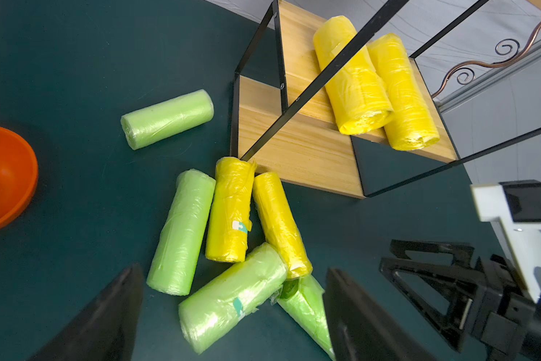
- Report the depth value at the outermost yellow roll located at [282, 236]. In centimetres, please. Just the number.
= 33.4
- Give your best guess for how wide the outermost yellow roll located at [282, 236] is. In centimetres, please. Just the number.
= 4.5
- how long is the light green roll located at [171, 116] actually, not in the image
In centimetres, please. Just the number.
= 13.9
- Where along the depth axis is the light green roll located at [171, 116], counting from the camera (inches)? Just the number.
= 14.3
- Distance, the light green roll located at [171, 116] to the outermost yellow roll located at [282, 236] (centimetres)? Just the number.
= 22.5
